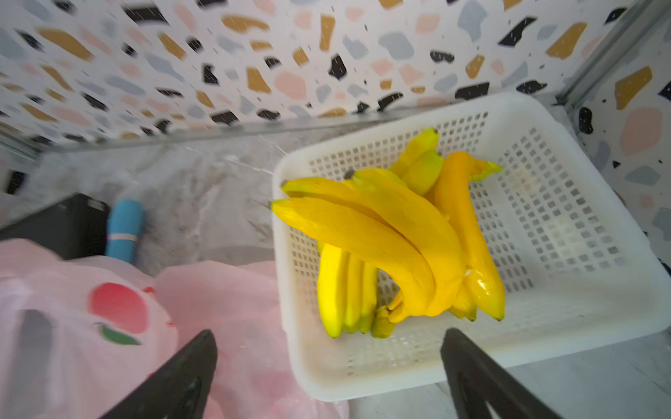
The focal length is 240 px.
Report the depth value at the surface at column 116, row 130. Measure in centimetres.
54.6 cm from the camera.
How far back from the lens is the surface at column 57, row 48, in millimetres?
It's about 381 mm away.
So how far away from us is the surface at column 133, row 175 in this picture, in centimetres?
Somewhere near 48.9 cm.
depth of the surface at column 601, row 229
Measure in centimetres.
Approximately 22.9 cm.
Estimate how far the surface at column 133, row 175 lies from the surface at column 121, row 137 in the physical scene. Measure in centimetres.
14.9 cm
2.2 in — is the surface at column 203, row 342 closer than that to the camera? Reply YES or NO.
NO.
